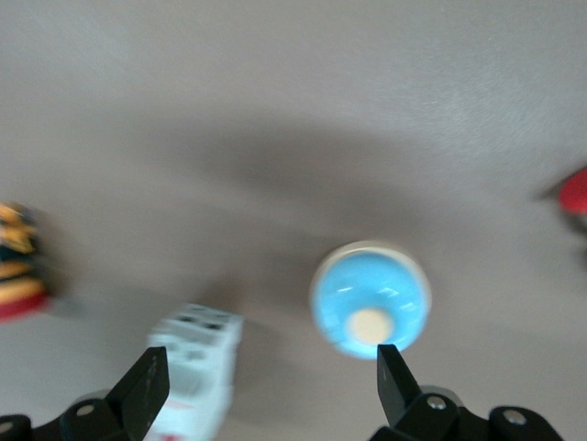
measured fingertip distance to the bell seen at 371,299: 5 cm
